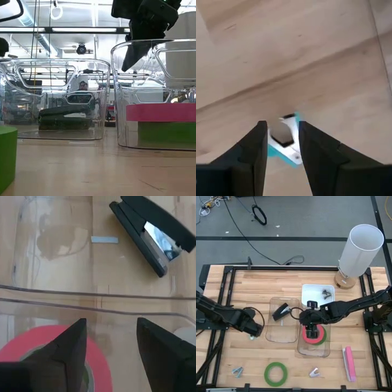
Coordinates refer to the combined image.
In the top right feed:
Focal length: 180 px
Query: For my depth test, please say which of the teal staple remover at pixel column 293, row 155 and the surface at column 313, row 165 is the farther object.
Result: The teal staple remover at pixel column 293, row 155
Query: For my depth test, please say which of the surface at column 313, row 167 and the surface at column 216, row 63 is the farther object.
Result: The surface at column 216, row 63
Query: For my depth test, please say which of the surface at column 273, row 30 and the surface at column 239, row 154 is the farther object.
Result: The surface at column 273, row 30
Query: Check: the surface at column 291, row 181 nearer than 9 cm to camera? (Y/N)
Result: N
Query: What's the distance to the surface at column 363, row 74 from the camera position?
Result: About 17.9 cm
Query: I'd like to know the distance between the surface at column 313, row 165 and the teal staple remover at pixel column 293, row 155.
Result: About 9.9 cm
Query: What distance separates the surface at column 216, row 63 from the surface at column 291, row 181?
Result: About 14.6 cm
